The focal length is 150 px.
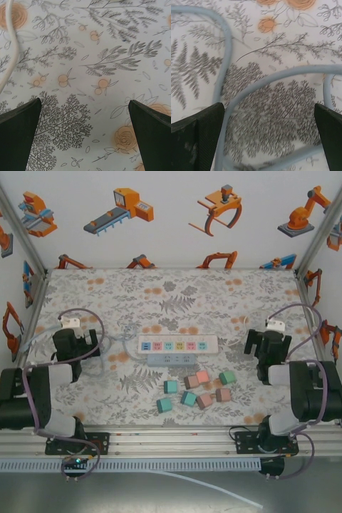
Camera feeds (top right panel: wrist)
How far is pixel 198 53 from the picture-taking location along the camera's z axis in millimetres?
177

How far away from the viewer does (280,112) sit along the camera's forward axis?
15.9 centimetres

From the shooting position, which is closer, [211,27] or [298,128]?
[298,128]

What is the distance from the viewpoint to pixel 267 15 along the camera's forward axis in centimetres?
17.6

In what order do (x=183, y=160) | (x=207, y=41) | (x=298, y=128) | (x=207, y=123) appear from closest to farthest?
(x=183, y=160)
(x=207, y=123)
(x=298, y=128)
(x=207, y=41)

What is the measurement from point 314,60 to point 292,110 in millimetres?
62

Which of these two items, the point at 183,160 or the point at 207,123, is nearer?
the point at 183,160

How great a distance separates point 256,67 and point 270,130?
0.072 metres

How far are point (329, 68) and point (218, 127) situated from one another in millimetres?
134

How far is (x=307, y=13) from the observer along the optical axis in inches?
6.77

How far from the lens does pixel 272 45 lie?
17.1 centimetres

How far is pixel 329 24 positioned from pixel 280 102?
0.109 metres

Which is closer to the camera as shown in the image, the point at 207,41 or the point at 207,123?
the point at 207,123

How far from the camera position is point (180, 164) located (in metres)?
0.081

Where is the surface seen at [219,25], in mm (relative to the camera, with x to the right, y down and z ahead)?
(-44, -72, 180)

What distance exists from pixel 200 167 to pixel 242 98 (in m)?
0.079

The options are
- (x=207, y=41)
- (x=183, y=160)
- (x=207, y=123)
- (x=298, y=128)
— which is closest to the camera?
(x=183, y=160)

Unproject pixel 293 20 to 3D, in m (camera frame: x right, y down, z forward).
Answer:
(0.044, -0.078, 0.173)

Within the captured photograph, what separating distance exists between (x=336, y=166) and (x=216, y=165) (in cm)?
12.0

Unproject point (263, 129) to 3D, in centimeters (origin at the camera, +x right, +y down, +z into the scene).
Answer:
(0.8, 4.8, 15.9)

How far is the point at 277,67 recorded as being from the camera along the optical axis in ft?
0.546

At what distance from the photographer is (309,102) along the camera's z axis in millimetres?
158

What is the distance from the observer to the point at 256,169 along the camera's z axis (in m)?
0.154
